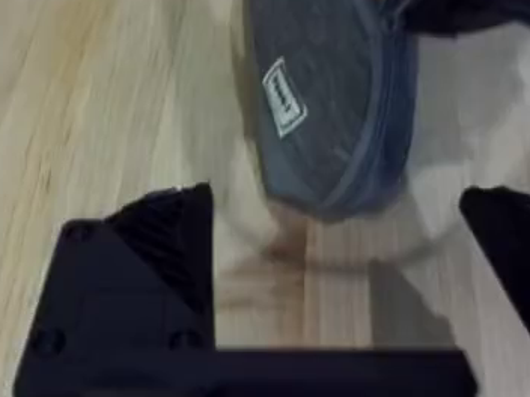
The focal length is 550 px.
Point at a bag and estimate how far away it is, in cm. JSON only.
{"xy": [332, 51], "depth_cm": 26.3}
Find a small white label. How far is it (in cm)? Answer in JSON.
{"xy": [288, 109], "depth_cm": 28.6}
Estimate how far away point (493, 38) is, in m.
0.38
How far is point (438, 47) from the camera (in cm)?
36.9
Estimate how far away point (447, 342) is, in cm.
27.8
